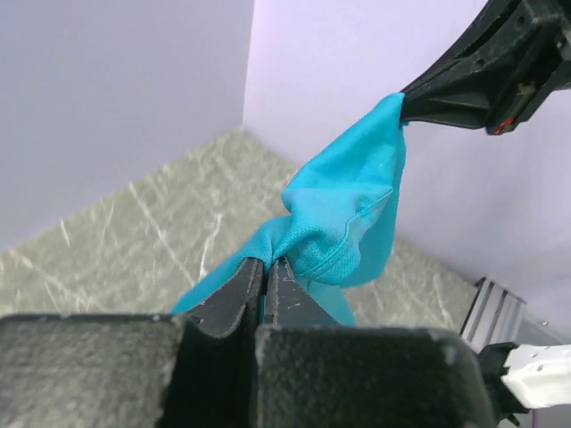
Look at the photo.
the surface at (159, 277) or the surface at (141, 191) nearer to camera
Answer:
the surface at (159, 277)
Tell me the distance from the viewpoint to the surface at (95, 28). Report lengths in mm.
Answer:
522 millimetres
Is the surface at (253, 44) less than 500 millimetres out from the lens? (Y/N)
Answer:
N
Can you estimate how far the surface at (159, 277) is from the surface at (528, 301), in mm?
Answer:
741 millimetres
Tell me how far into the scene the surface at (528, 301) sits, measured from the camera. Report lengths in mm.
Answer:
719 millimetres
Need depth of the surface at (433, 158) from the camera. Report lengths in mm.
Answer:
682 millimetres
